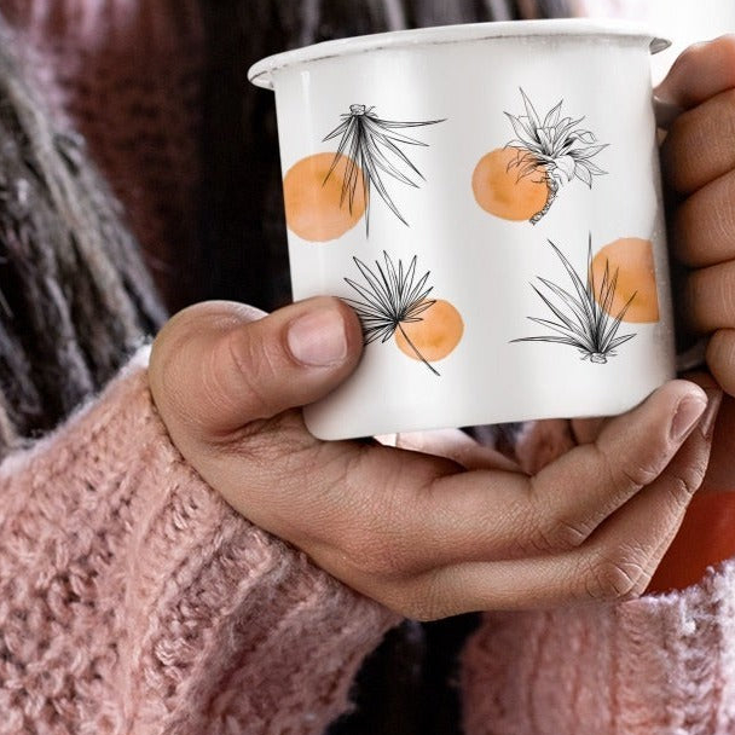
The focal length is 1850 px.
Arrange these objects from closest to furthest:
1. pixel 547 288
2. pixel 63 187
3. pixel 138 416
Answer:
1. pixel 547 288
2. pixel 138 416
3. pixel 63 187

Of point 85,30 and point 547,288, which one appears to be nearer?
point 547,288

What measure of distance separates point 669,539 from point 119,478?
0.17 m

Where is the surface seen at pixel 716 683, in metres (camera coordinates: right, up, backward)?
(0.12, -0.11, -0.63)

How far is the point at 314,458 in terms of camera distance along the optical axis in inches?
20.1

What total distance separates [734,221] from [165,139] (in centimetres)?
40

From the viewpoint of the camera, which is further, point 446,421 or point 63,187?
point 63,187

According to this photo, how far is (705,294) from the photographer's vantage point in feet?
1.62

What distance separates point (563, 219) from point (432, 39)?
55mm

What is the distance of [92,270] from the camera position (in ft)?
2.38

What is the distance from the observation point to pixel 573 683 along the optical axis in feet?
2.20

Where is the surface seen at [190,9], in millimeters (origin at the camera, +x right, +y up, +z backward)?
(-79, 162, -839)

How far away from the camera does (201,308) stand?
0.52 m

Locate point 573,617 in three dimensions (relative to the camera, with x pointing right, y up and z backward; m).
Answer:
(0.07, -0.09, -0.66)

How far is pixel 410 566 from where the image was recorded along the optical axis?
0.52m

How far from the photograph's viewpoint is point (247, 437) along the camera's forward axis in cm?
52

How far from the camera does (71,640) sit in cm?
61

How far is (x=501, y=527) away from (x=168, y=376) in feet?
0.35

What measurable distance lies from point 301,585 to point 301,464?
0.06 meters

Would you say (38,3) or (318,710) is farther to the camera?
(38,3)

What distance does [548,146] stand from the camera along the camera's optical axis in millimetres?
460

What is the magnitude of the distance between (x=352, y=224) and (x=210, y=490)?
0.34ft

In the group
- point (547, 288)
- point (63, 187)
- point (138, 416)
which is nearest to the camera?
point (547, 288)
